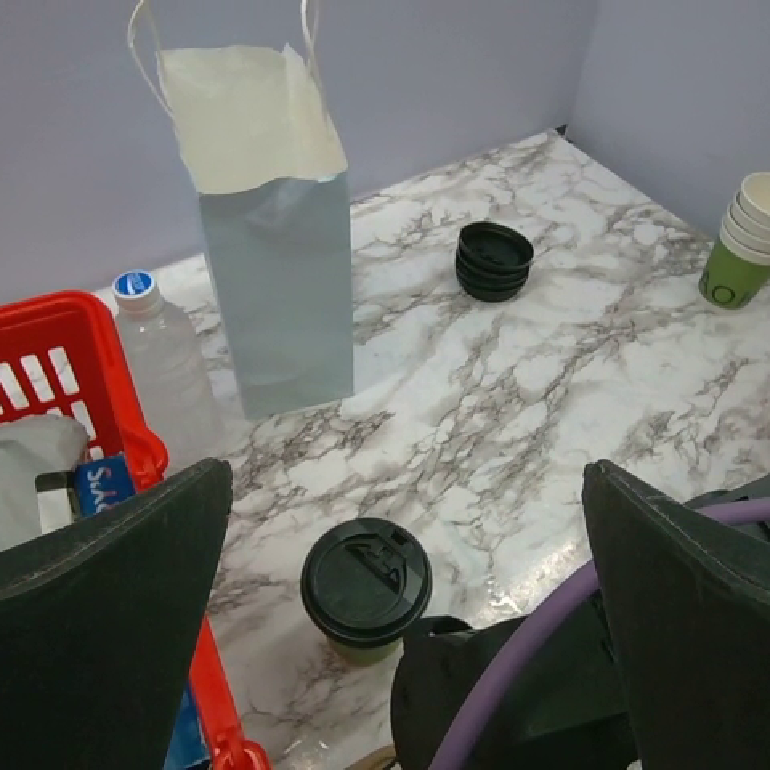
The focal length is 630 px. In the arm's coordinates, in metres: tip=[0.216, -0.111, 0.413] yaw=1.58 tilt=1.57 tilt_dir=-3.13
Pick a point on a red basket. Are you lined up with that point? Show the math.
Red basket: at (21, 372)
Spot straight below the gripper: (370, 766)
Offset right in the picture ≈ -0.239 m
Offset up in the picture ≈ 0.184 m
Picture right, in the arm's axes = (cos(yaw), sin(yaw)) = (cos(1.58), sin(1.58)) = (-0.009, 1.000)
Picture up, in the arm's axes = (-sin(yaw), cos(yaw)) = (-1.000, -0.009)
Move = offset right · picture right + offset up · picture up = -0.239 · (-0.009, 1.000) + 0.184 · (-1.000, -0.009) = (-0.182, -0.241) m
New position = tip + move = (0.216, -0.111) + (-0.182, -0.241) = (0.034, -0.352) m
Length of the move = √((-0.182)² + (-0.241)²) = 0.302 m
Lined up (within 0.02 m)? 0.302 ≥ 0.02, so no
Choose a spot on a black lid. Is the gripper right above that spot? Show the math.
Black lid: at (368, 584)
Spot straight below the gripper: (370, 766)
Offset right in the picture ≈ -0.009 m
Offset up in the picture ≈ 0.090 m
Picture right, in the arm's axes = (cos(yaw), sin(yaw)) = (cos(1.58), sin(1.58)) = (-0.009, 1.000)
Picture up, in the arm's axes = (-sin(yaw), cos(yaw)) = (-1.000, -0.009)
Move = offset right · picture right + offset up · picture up = -0.009 · (-0.009, 1.000) + 0.090 · (-1.000, -0.009) = (-0.090, -0.010) m
New position = tip + move = (0.216, -0.111) + (-0.090, -0.010) = (0.126, -0.121) m
Length of the move = √((-0.090)² + (-0.010)²) = 0.091 m
Lined up (within 0.02 m)? 0.091 ≥ 0.02, so no
